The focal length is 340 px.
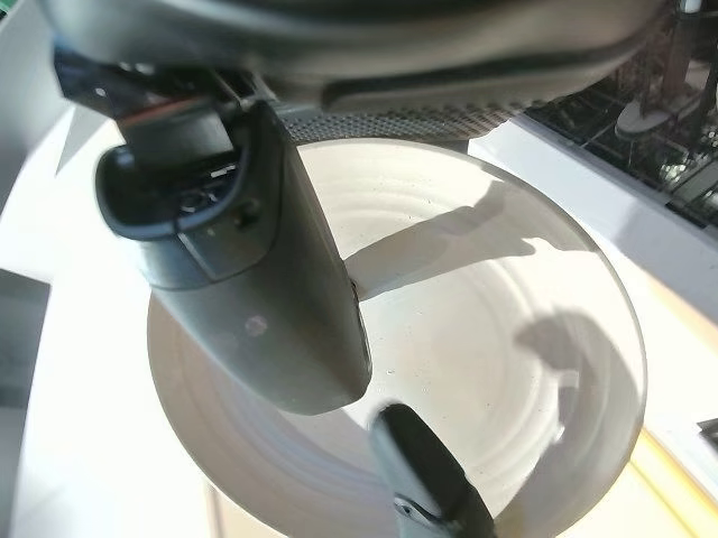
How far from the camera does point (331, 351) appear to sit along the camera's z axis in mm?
80

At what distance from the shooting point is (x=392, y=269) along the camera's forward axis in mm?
149

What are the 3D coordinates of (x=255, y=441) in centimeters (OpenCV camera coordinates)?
(-5.1, 7.8, 16.6)

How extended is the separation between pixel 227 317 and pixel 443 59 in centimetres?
5.5

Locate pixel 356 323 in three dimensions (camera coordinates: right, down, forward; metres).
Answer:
(-0.001, 0.011, 0.088)

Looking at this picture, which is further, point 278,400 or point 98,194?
point 278,400

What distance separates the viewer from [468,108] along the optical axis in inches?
2.33

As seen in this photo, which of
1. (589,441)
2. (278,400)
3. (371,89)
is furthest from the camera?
(589,441)

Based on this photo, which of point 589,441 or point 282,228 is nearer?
point 282,228

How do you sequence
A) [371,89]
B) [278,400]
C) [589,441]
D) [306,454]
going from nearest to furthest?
[371,89]
[278,400]
[589,441]
[306,454]

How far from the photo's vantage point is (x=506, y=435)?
139 millimetres

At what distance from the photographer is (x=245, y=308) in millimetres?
63

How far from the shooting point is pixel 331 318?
0.250ft

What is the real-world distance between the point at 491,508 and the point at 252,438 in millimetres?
109

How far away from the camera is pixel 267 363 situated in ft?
0.25

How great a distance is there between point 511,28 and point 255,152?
0.125 feet

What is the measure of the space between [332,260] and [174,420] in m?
0.13

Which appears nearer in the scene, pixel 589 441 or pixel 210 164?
pixel 210 164

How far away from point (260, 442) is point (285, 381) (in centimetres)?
10.7

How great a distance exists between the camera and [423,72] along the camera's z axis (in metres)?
0.05

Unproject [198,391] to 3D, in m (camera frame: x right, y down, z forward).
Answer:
(-0.074, 0.051, 0.157)

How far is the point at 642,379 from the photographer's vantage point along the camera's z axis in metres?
0.11
